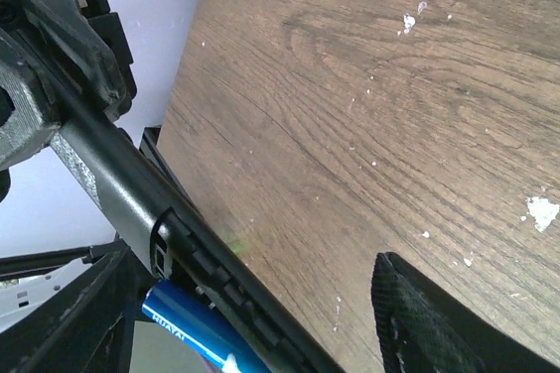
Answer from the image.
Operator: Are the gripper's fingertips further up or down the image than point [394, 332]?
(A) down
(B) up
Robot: B
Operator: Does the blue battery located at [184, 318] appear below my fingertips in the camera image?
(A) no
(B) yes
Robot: B
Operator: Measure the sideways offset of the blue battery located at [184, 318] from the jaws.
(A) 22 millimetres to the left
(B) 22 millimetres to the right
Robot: A
